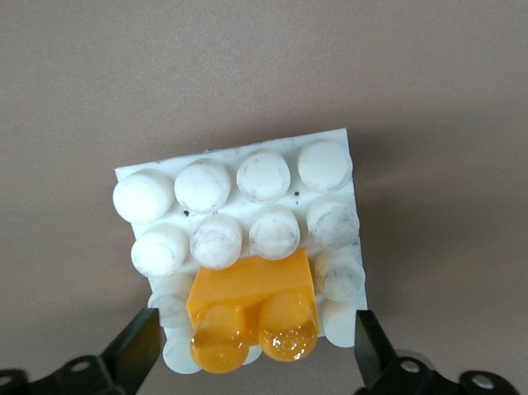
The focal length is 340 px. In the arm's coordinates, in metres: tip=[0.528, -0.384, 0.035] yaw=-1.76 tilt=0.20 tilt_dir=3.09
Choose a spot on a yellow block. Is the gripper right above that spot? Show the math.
Yellow block: pixel (252, 312)
Going straight down, the gripper lands at: (259, 317)
Offset right in the image ≈ -0.002 m
Offset up in the image ≈ 0.006 m
Image right, in the arm's axes = (cos(yaw), sin(yaw)) = (cos(-1.76), sin(-1.76)) = (-0.188, -0.982)
Image up, in the arm's axes = (-sin(yaw), cos(yaw)) = (0.982, -0.188)
Move = offset right × image right + offset up × image up = -0.002 × (-0.188, -0.982) + 0.006 × (0.982, -0.188) = (0.006, 0.001) m
New position = tip + move = (0.528, -0.384) + (0.006, 0.001) = (0.534, -0.383) m
Length of the move = √(0.006² + 0.001²) = 0.006 m
Lined up (within 0.02 m)? 0.006 < 0.02, so yes
